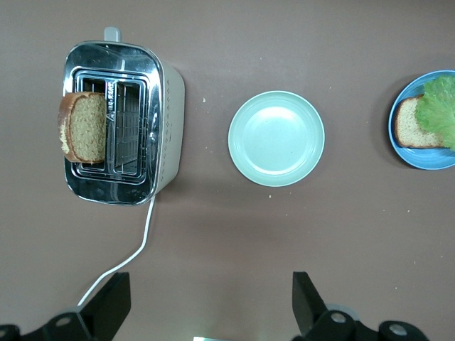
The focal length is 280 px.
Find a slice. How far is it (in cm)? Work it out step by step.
Position in the image: (411, 132)
Endpoints: (401, 102), (421, 147)
Size in the image = √((421 − 401)² + (147 − 102)²) = 49 px
Actual size ≈ 10.4 cm
Distance = focal length × actual size / size in the image = 280 × 10.4 / 49 = 59.4 cm
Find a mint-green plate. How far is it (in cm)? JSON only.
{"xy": [276, 139], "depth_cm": 58.6}
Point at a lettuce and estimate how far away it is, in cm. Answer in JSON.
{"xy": [441, 106], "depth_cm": 52.6}
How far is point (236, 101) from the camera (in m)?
0.581
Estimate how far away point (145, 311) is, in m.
0.688
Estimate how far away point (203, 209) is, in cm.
63.0
